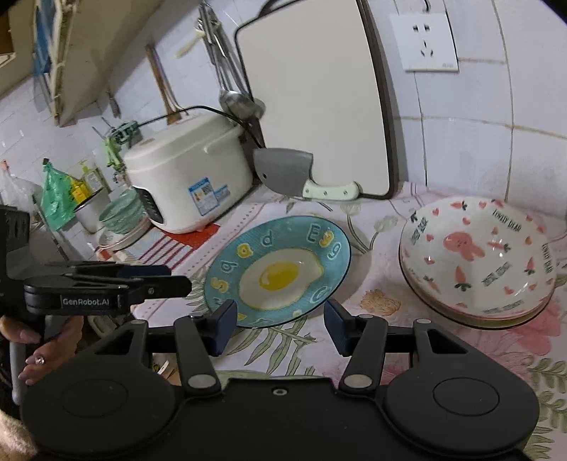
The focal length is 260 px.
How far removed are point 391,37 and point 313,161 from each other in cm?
27.2

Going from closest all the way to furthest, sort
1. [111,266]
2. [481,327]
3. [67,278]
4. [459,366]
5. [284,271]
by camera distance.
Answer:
[459,366] → [67,278] → [481,327] → [111,266] → [284,271]

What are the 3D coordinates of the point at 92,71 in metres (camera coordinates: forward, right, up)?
(0.826, -0.916, 0.856)

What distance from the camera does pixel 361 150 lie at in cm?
39.7

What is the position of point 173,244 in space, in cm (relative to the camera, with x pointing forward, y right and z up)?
(54.2, -23.0, 0.5)

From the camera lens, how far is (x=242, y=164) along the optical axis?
1.839 ft

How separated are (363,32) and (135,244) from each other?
664 mm

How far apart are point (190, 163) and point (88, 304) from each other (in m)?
0.380

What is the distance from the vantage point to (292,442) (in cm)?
4.0

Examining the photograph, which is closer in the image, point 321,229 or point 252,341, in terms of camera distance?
point 252,341

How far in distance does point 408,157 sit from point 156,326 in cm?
49.5

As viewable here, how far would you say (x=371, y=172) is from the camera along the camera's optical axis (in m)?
0.407

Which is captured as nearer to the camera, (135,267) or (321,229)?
(135,267)

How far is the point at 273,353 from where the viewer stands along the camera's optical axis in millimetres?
268

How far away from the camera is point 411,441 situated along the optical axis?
0.037 meters

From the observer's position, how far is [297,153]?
0.485m

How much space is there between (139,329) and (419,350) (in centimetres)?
9.2

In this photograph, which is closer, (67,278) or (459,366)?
(459,366)

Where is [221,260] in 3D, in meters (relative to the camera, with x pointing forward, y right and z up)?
(0.390, -0.087, -0.020)

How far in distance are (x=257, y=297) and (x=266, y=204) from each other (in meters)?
0.231

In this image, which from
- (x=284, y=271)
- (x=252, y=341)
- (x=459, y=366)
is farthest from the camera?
(x=284, y=271)

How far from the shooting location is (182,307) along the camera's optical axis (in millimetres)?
374

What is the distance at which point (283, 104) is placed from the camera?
445mm
